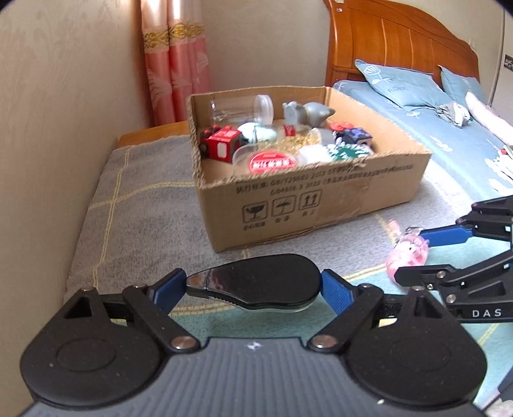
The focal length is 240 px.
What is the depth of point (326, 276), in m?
0.132
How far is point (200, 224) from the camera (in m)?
0.233
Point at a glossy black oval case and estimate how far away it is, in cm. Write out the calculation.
Position in the image: (256, 279)
Opposite edges: (186, 282), (320, 282)
Apparent size = 320 - 186 = 134 px
Actual size: about 8.0 cm
Distance from the camera = focal length * actual size / apparent size = 240 * 8.0 / 134 = 14.3 cm
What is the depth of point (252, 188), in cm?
17.1
